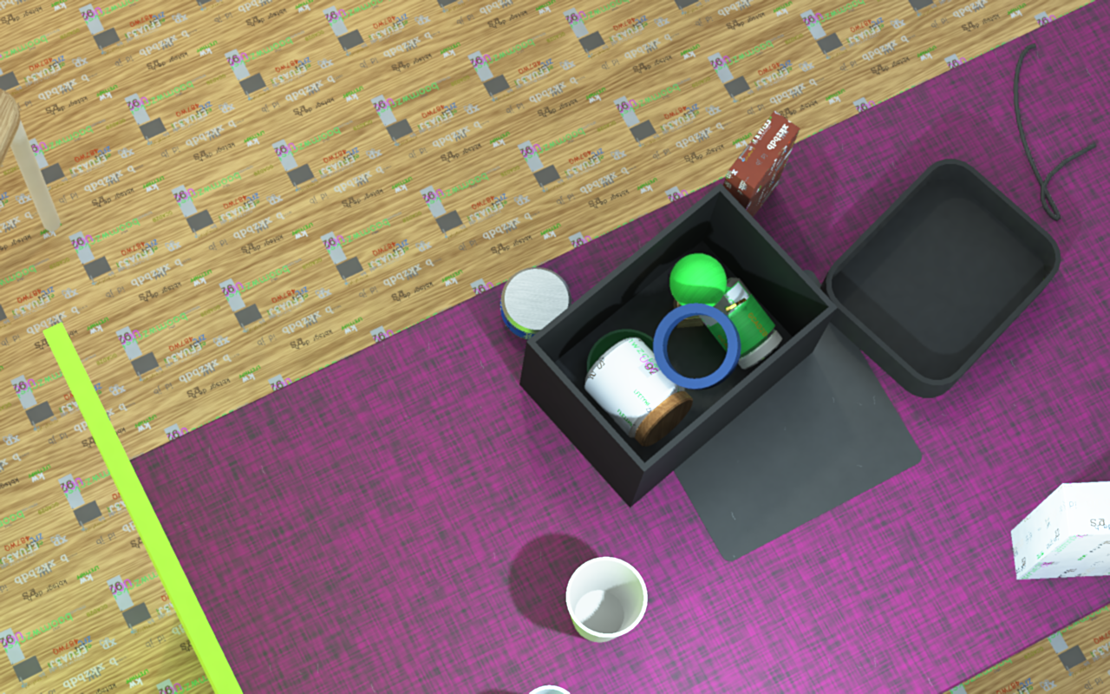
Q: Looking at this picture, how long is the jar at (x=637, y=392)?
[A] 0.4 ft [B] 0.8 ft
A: [A] 0.4 ft
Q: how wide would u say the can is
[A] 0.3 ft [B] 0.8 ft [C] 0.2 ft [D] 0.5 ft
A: [A] 0.3 ft
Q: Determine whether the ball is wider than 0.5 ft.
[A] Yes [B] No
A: [B] No
